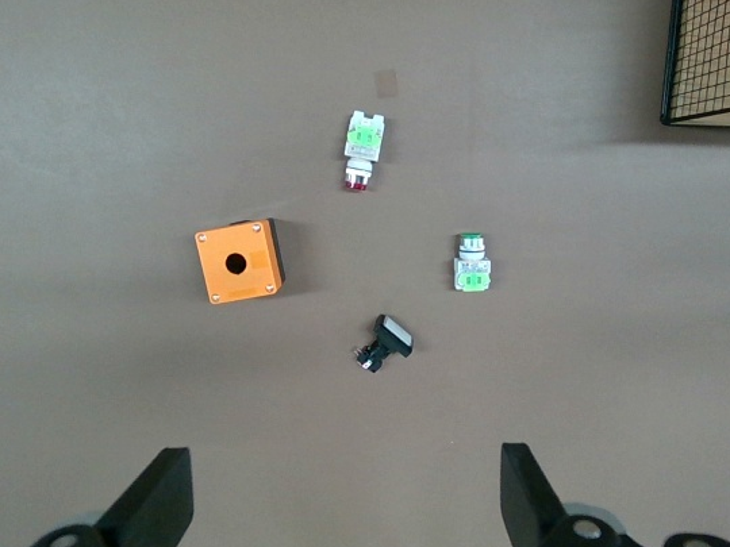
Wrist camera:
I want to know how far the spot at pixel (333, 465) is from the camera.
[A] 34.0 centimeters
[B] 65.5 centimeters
[B] 65.5 centimeters
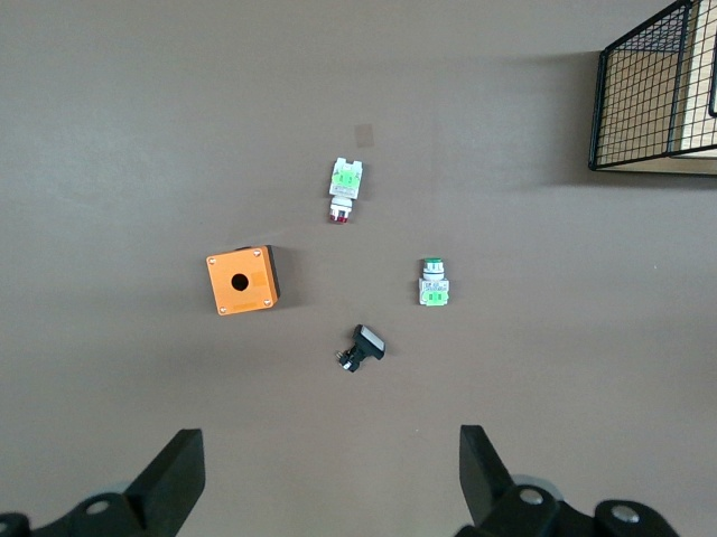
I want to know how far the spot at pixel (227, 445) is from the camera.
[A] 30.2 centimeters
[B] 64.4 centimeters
[B] 64.4 centimeters
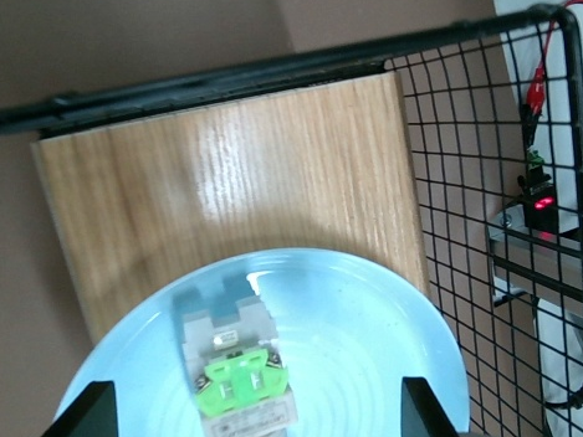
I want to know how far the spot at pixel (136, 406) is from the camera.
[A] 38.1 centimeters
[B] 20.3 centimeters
[B] 20.3 centimeters
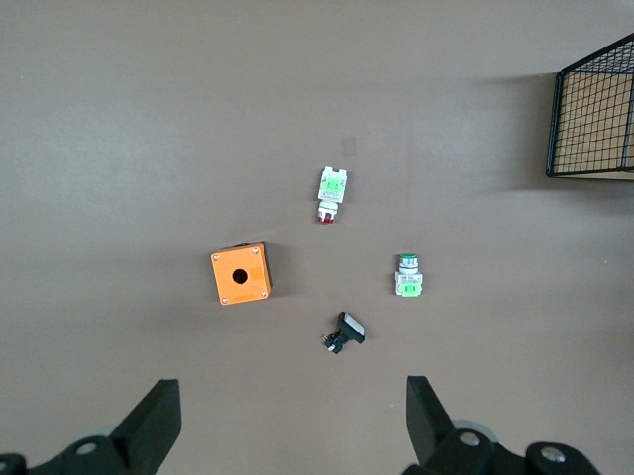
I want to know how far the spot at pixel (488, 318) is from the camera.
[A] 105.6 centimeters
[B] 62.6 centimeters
[B] 62.6 centimeters
